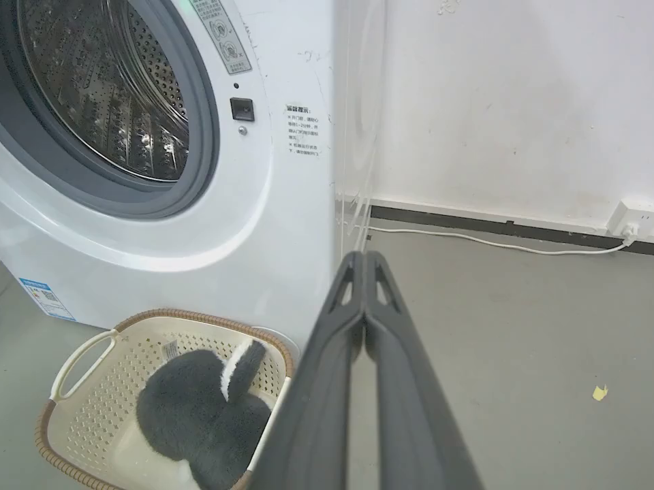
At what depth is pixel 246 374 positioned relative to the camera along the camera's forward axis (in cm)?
50.2

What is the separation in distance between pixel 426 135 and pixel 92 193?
2.230 ft

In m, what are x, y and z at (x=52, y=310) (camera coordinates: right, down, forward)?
(-0.539, 0.129, 0.689)

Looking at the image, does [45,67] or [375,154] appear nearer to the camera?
[45,67]

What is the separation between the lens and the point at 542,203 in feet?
2.72

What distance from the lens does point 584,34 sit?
0.60 m

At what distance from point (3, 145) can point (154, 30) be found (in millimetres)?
321

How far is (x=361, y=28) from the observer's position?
14.54 inches

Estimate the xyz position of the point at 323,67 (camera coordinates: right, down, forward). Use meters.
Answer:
(-0.003, -0.149, 0.277)

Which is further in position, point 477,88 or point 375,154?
point 375,154

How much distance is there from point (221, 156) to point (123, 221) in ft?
0.70

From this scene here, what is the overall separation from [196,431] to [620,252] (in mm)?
1107

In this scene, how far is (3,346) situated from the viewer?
0.69 metres

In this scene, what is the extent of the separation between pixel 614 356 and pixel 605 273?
0.28 meters

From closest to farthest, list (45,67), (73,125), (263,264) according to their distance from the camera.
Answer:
(263,264)
(45,67)
(73,125)

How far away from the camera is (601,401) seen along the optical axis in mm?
562

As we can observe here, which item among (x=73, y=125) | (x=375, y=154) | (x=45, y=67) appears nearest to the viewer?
(x=45, y=67)

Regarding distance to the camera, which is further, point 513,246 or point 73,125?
point 513,246

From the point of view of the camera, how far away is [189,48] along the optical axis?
31.5cm

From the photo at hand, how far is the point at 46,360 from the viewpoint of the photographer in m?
0.67

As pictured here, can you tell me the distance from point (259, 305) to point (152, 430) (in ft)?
0.71

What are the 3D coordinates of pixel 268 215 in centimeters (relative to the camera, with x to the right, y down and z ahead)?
(-6.6, -3.5, 39.1)

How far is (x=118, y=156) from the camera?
1.865 ft
